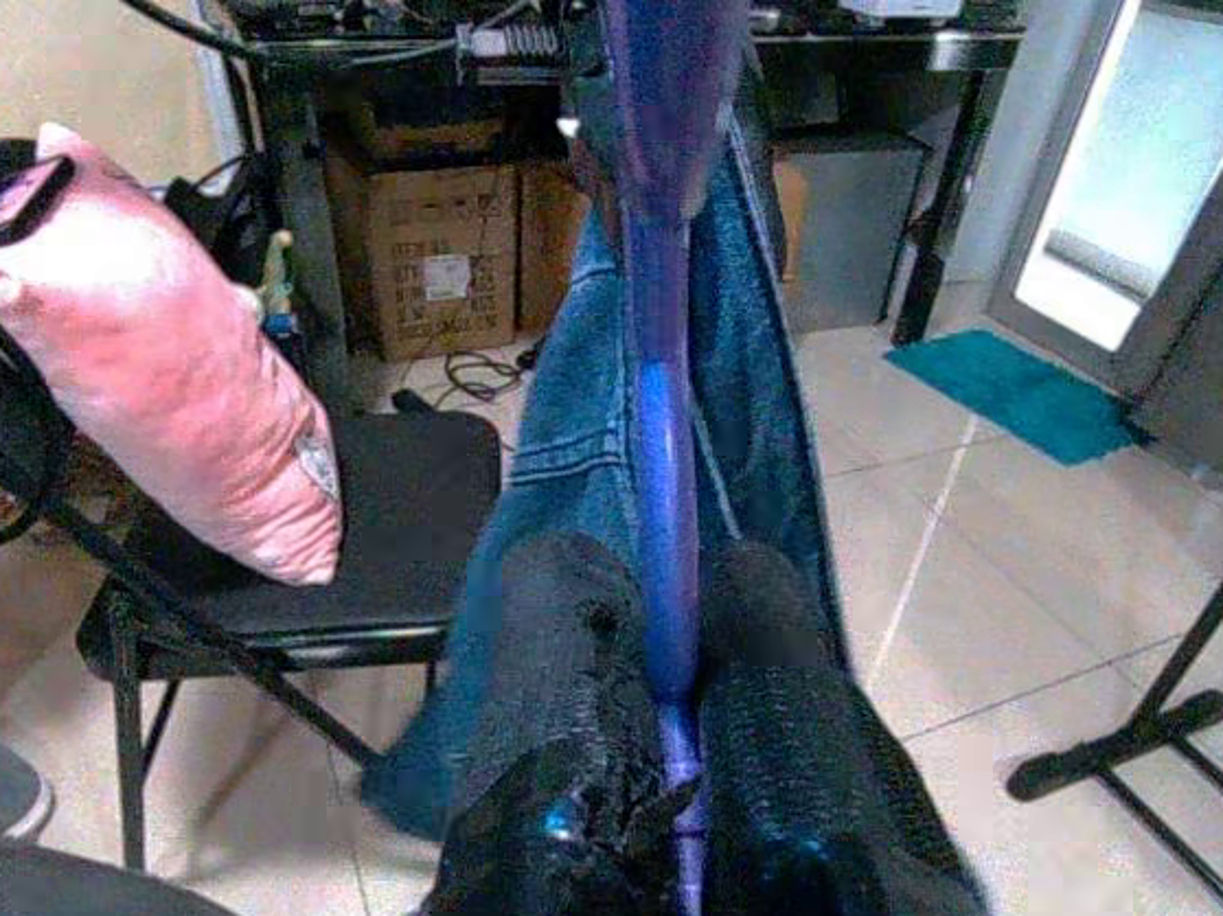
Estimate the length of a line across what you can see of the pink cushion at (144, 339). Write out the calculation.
Actual span ≈ 35.7 cm
Endpoints: (37, 232), (341, 536)
Span in pixels = sqrt((341 - 37)^2 + (536 - 232)^2) = 430 px
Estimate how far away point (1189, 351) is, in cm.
140.0
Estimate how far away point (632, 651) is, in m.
0.07
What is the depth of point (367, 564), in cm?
85.3
